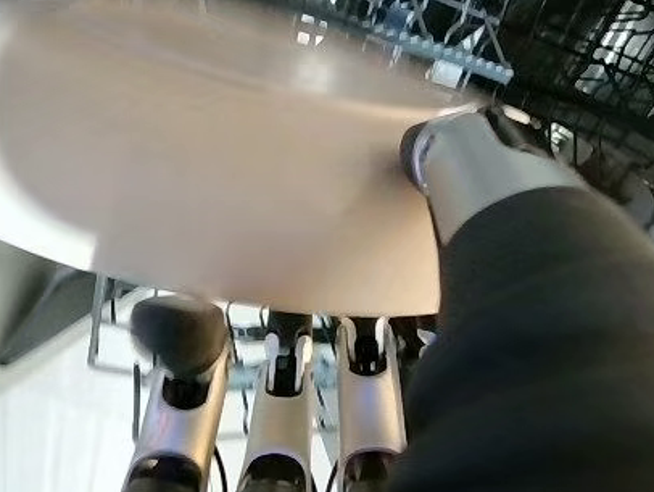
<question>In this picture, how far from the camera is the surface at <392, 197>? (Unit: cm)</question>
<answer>10.5 centimetres</answer>
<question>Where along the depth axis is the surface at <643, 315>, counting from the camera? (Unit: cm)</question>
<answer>5.0 centimetres</answer>
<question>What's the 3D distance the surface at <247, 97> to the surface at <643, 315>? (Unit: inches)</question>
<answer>3.3 inches</answer>
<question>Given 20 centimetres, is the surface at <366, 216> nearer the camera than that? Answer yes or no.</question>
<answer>yes</answer>
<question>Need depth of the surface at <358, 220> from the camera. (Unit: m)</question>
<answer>0.106 metres</answer>
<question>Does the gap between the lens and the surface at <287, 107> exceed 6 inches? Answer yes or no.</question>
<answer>no</answer>
